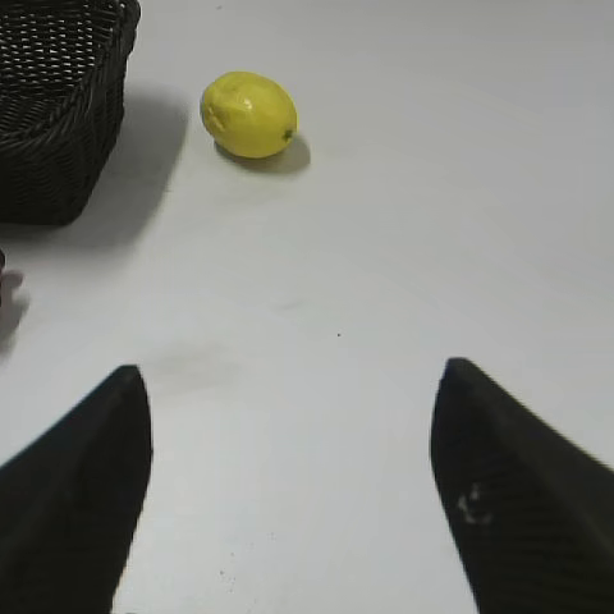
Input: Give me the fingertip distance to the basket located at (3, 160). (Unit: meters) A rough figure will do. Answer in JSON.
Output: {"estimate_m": 0.36}
